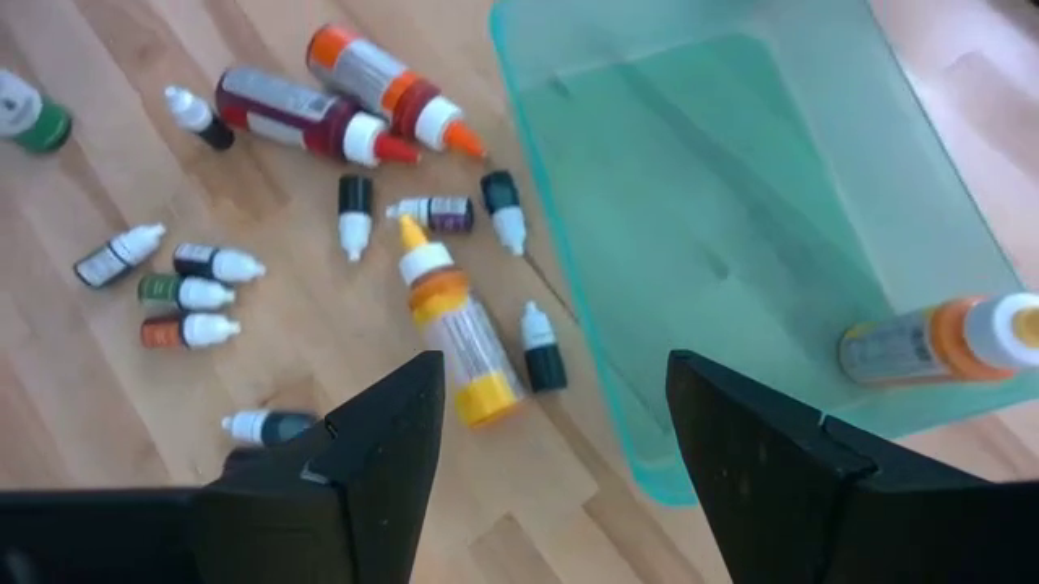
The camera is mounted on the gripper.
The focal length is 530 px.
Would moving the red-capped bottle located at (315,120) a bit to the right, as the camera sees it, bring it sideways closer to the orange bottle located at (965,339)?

yes

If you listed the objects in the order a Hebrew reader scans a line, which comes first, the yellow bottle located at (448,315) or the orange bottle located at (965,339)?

the orange bottle

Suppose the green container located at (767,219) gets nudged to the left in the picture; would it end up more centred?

yes

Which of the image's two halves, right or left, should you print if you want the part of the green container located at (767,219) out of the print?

left

